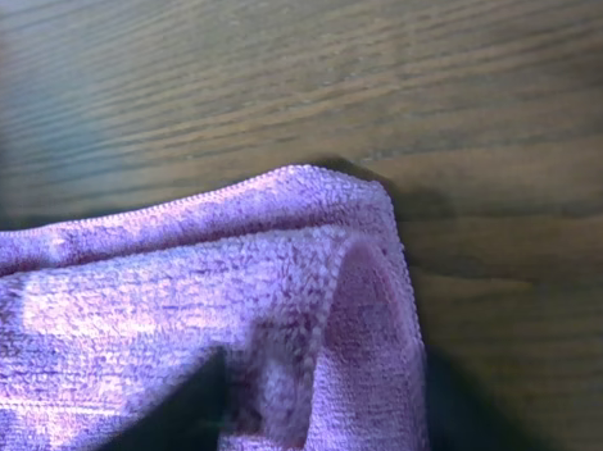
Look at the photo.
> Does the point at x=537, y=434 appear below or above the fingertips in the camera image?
Below.
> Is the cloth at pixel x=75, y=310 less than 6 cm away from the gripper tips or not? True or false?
False.
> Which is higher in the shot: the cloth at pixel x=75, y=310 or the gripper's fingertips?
The cloth at pixel x=75, y=310.
